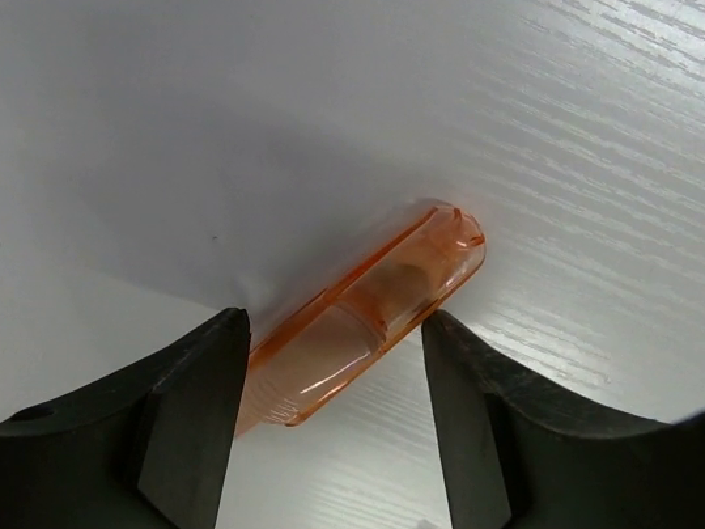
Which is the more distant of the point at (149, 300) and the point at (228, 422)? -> point at (149, 300)
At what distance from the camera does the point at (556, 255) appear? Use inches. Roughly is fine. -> 5
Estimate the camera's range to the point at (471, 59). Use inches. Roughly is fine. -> 5
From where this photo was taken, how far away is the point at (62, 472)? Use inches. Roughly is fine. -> 2
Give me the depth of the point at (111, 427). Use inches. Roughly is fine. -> 3
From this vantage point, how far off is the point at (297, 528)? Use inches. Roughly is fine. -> 7
